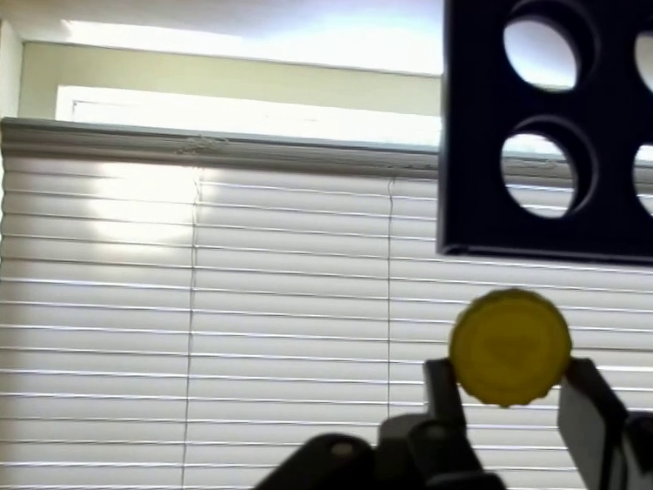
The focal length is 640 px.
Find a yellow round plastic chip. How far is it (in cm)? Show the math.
Location: (511, 340)
Edges: (454, 369), (566, 325)
Span in the image = √((566 - 454)² + (369 - 325)²) = 120 px
Actual span ≈ 3.0 cm
Depth = focal length · actual span / span in the image = 640 · 3.0 / 120 = 16.0 cm
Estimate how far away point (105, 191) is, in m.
0.61
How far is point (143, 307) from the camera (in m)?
0.61
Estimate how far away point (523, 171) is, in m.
0.66
